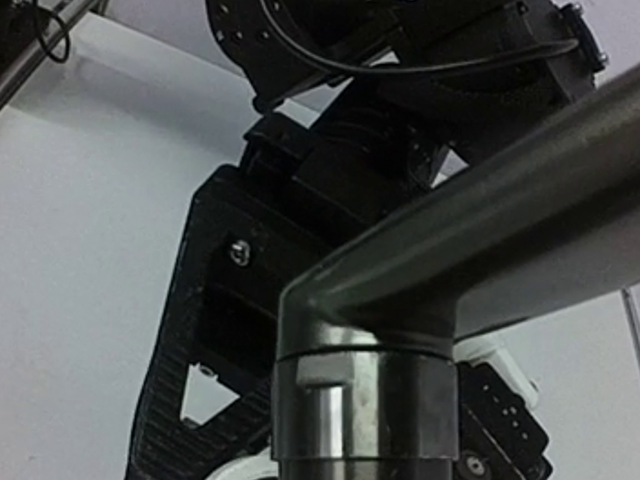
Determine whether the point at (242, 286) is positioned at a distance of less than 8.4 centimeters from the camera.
no
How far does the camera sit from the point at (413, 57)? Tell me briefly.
Around 22 centimeters.
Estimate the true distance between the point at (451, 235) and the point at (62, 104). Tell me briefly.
Approximately 50 centimeters.
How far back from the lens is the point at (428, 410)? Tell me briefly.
About 8 centimeters.
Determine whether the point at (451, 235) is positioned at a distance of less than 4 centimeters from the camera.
no
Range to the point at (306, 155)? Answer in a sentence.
I'd say 18 centimeters.
